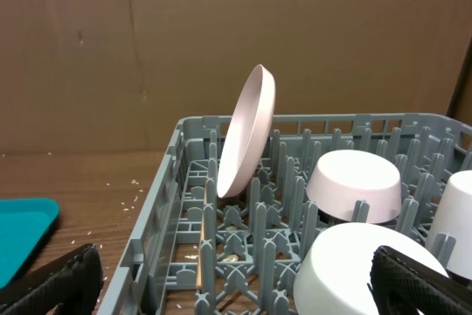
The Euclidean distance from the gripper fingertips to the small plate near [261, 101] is 9.0 inches.
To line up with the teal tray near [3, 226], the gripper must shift left.
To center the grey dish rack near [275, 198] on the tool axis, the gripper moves 2.4 inches right and 6.8 inches down.
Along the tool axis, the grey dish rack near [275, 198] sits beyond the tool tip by 12.1 inches.
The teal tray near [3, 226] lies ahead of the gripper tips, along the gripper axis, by 9.5 inches.
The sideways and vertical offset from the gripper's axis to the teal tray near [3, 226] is 12.7 inches left and 7.0 inches down.
